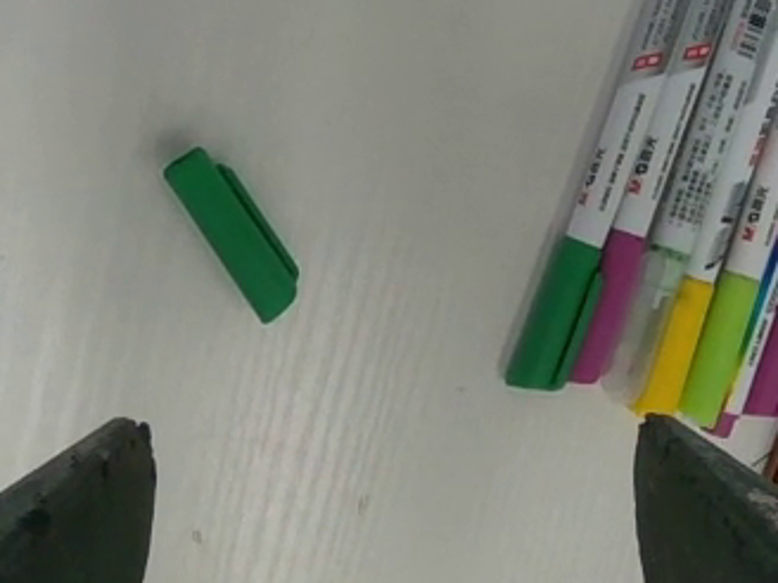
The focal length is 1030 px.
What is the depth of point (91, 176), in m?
0.230
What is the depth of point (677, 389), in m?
0.280
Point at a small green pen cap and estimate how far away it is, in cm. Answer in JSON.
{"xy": [238, 233], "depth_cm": 23.3}
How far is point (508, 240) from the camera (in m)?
0.265
